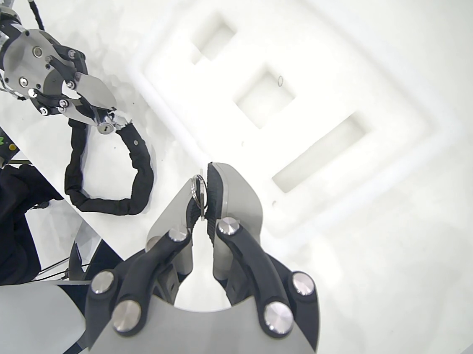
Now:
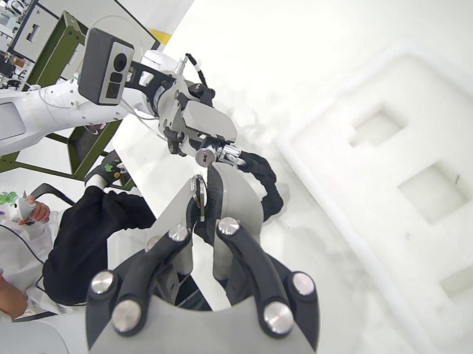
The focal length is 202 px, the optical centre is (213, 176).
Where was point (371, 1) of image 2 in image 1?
out of view
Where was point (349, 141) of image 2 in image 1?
[191, 58]
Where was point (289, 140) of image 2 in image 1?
[139, 66]
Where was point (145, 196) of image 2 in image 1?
[33, 162]
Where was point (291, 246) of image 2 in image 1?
[166, 177]
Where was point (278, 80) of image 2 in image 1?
[134, 2]
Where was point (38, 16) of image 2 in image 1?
out of view
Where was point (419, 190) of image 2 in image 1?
[252, 99]
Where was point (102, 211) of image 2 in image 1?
[1, 190]
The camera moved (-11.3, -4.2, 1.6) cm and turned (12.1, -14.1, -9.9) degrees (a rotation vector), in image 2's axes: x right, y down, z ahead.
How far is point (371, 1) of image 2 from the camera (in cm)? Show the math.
Match in image 1: out of view, so can't triangulate
Depth ≈ 28.0 cm
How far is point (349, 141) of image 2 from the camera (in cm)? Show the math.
Match in image 1: (191, 58)
Lens distortion: too large to triangulate
Depth ≈ 24.2 cm
